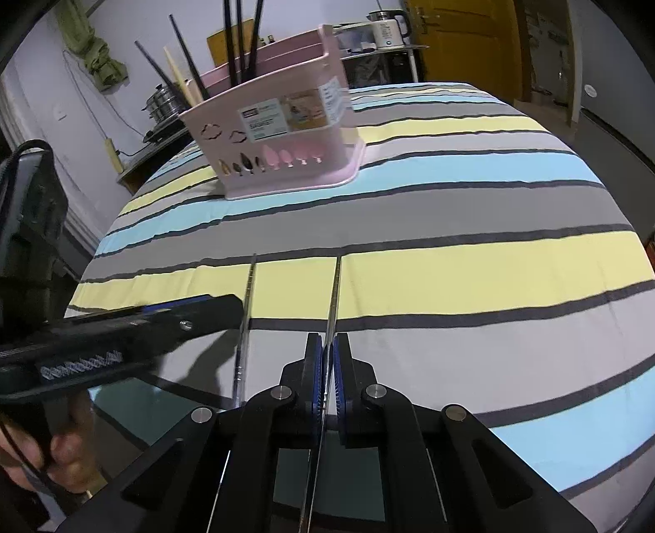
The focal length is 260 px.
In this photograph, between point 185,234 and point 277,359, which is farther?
point 185,234

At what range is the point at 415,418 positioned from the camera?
0.062m

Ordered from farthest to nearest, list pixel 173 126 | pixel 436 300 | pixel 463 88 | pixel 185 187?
pixel 173 126 > pixel 463 88 > pixel 185 187 > pixel 436 300

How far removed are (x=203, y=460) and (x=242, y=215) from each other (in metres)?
0.208

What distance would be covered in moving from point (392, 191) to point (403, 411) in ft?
0.524

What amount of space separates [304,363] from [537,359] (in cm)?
11.3

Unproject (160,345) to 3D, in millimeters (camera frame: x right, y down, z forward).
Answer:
(-63, 29, 79)

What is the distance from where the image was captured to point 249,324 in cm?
15.0

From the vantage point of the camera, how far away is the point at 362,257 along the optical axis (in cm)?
15.6

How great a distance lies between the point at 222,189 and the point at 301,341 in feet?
0.733

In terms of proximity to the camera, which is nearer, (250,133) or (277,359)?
(277,359)

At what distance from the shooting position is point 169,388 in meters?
0.134

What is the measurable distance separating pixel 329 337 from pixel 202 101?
0.835 ft

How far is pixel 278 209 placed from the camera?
21.3 cm

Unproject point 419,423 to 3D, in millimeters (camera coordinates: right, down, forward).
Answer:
(29, 48, 65)

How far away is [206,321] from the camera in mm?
119

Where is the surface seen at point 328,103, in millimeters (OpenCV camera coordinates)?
(1, -122, 165)

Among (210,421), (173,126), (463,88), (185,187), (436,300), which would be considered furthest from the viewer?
(173,126)

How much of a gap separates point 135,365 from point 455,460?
101mm

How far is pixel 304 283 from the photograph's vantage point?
0.158m

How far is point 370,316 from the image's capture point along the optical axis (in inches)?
5.17

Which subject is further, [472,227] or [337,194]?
[337,194]

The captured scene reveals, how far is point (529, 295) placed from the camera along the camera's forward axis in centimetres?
10.8
